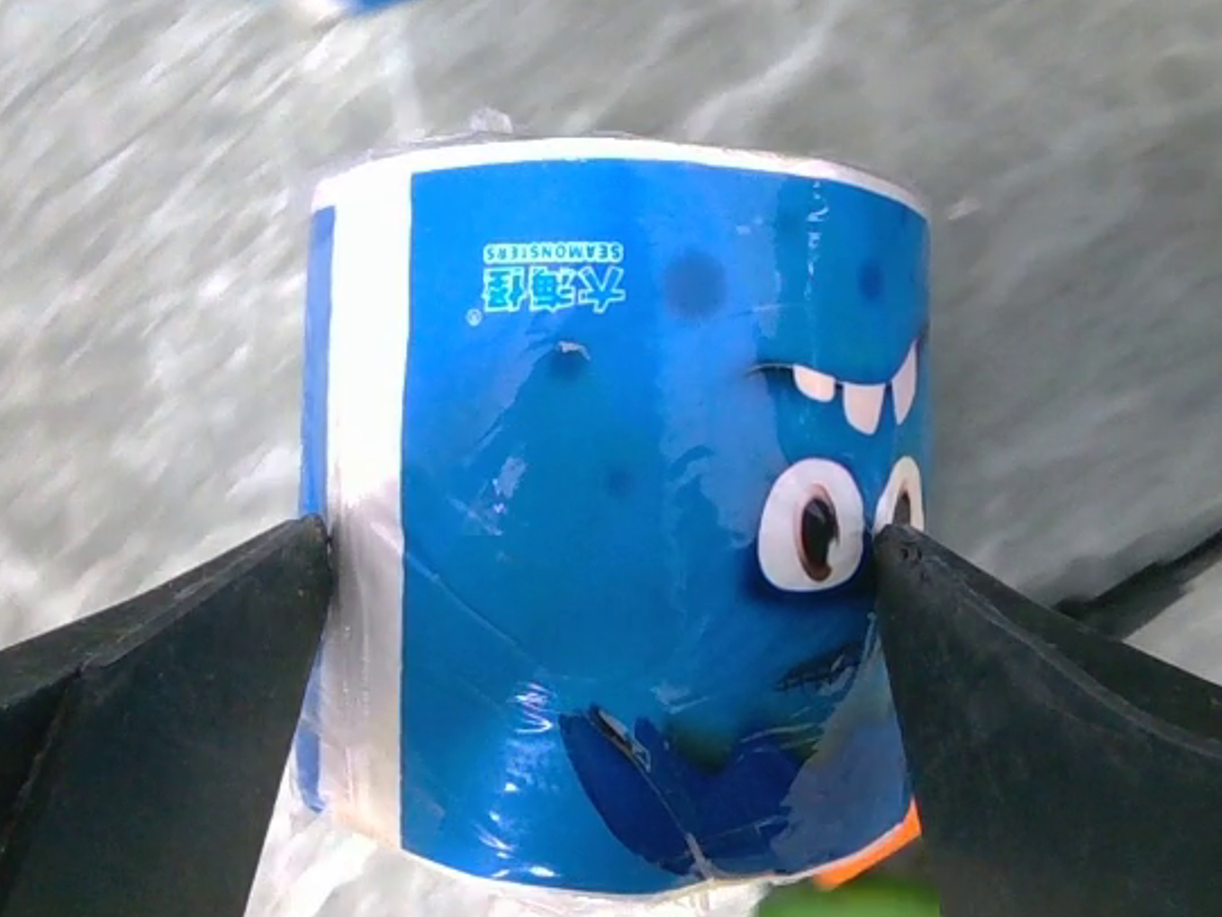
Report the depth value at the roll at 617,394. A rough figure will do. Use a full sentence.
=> In camera coordinates, the roll at 617,394 has a depth of 13 cm.
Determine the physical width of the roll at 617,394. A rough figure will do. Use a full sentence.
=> The real-world width of the roll at 617,394 is close to 9 cm.
